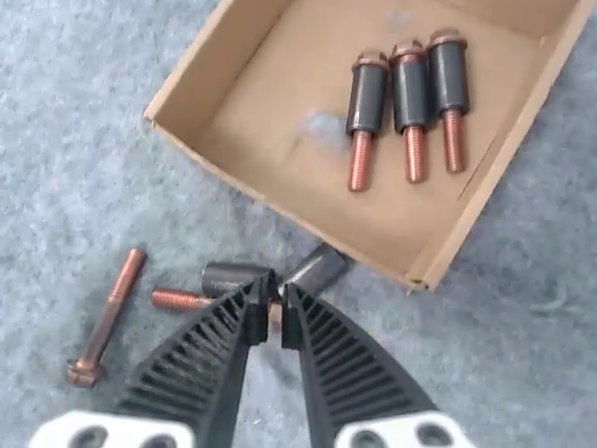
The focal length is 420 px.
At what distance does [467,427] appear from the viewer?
188 mm

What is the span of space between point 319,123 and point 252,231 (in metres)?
0.066

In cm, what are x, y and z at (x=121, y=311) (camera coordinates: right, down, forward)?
(-9.7, 4.5, 22.0)

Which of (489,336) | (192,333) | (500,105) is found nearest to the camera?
(192,333)

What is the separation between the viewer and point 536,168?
20.4 cm

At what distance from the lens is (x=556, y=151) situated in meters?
0.205

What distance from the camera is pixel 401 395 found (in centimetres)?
8.4

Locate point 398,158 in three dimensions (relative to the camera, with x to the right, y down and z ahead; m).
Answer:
(0.047, -0.034, 0.218)

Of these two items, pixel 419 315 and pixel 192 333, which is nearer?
pixel 192 333

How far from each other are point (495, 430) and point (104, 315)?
195mm

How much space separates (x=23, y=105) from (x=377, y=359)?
0.286m

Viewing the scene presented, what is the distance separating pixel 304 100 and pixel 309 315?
0.492ft

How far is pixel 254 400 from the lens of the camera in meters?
0.203

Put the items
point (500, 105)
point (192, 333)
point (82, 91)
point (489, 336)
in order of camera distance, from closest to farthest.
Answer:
point (192, 333) < point (489, 336) < point (500, 105) < point (82, 91)

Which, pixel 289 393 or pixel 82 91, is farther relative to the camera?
pixel 82 91

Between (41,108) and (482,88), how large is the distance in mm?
263

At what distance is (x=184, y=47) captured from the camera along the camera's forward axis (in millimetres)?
258

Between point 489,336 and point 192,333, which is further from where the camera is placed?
point 489,336

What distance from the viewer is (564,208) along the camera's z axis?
197 mm

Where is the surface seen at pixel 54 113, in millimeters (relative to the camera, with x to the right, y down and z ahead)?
(-159, -69, 264)

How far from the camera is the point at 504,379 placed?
188mm

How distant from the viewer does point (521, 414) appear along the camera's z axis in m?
0.185

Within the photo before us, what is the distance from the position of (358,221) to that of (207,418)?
0.477ft
